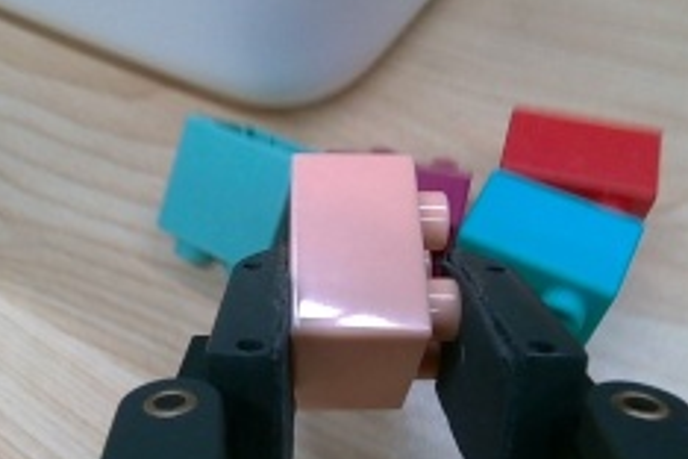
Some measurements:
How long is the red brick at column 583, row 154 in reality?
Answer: 3.1 cm.
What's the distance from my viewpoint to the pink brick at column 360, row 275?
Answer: 9.0 cm.
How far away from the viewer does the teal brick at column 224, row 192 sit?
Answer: 14.7 cm.
